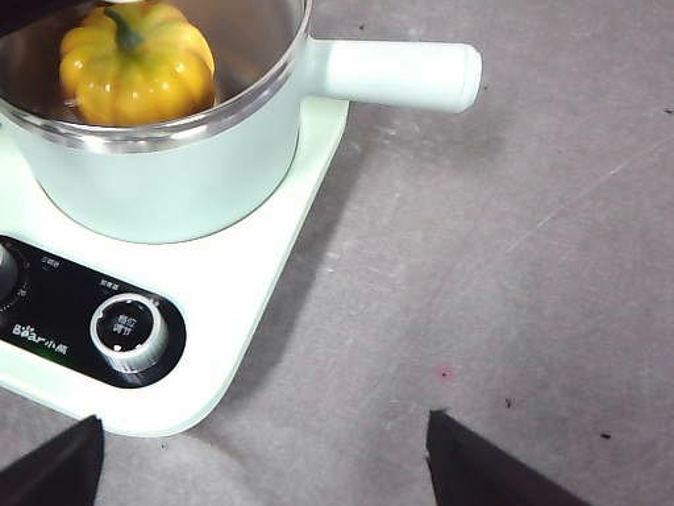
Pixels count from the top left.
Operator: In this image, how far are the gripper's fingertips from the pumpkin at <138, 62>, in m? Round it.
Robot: 0.24
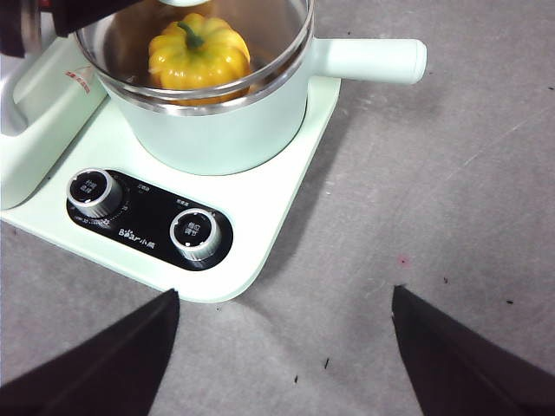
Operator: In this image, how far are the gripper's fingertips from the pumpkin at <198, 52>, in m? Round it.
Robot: 0.24
